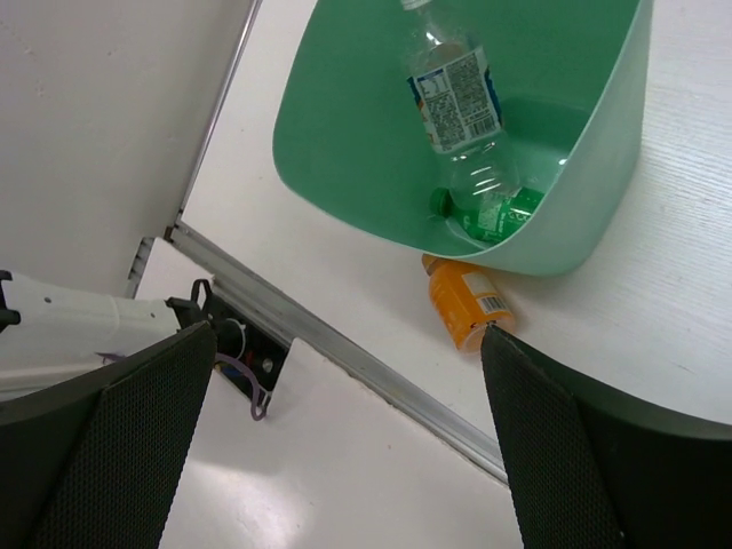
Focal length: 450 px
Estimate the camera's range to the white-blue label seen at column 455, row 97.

It's 358 mm away.

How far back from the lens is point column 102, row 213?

782 mm from the camera.

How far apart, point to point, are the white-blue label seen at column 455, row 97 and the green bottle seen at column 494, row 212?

Estimated: 114 mm.

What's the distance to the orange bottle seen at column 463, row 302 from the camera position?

About 437 mm.

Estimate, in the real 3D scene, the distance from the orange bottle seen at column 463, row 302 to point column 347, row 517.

My estimate is 325 mm.

